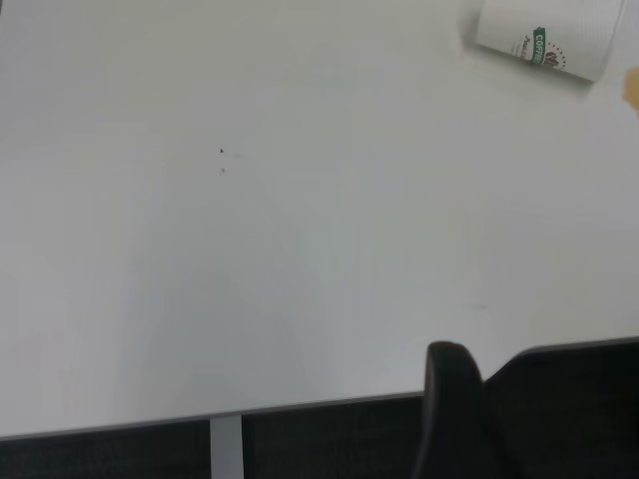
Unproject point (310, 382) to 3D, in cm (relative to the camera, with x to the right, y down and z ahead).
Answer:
(-1.3, 10.6, 47.5)

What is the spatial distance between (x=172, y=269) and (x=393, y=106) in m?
0.257

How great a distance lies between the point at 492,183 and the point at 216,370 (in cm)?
29.0

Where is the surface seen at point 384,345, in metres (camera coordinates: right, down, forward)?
(0.047, 0.079, 0.487)

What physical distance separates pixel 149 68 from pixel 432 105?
0.278 m

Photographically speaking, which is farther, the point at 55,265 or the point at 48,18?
the point at 48,18

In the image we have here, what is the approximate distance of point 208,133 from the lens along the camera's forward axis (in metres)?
0.571

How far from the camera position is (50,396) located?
0.470 m

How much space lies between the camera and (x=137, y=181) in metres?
0.550

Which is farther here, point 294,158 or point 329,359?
point 294,158

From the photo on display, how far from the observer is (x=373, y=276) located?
20.14 inches

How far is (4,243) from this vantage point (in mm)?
524

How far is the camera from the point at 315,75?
0.599m

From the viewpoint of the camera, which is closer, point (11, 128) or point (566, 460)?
point (11, 128)

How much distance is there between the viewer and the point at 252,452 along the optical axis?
1.253 meters

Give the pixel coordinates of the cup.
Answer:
[544, 38]

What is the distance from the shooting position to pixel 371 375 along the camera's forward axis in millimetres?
477

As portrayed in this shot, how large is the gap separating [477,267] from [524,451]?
906 mm
